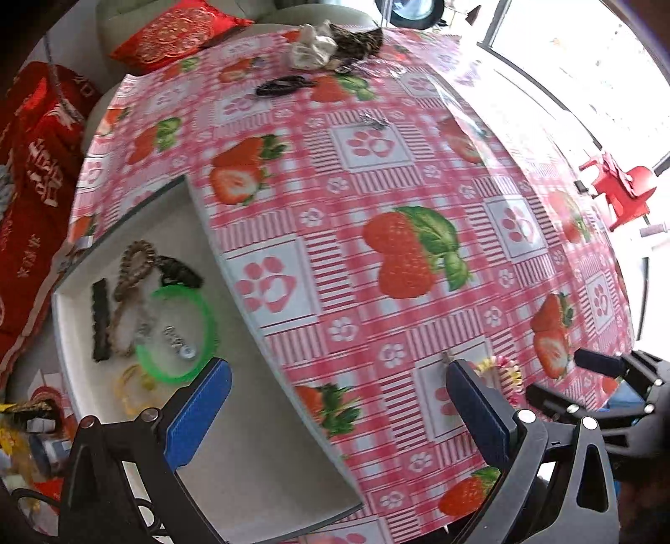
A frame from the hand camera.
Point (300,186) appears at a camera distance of 0.215 m.
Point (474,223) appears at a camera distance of 0.214 m.
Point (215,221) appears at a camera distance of 0.204 m.
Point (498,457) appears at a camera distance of 0.054 m.
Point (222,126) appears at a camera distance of 0.237 m.
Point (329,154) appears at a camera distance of 0.226 m.
